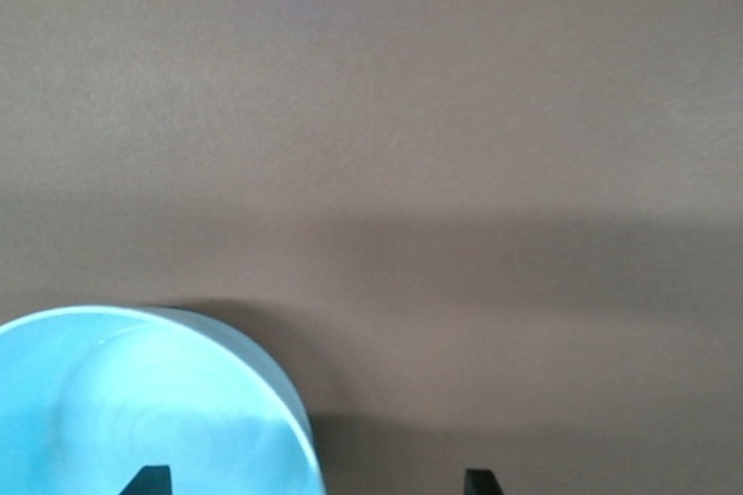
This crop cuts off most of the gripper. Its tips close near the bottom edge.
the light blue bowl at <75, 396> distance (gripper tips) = 92 mm
